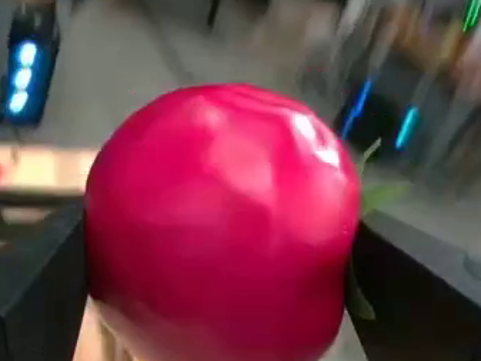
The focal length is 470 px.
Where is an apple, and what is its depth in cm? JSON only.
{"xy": [221, 236], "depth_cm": 8.5}
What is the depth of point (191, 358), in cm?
9.2
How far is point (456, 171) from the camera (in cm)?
344.6
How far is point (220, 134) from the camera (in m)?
0.089
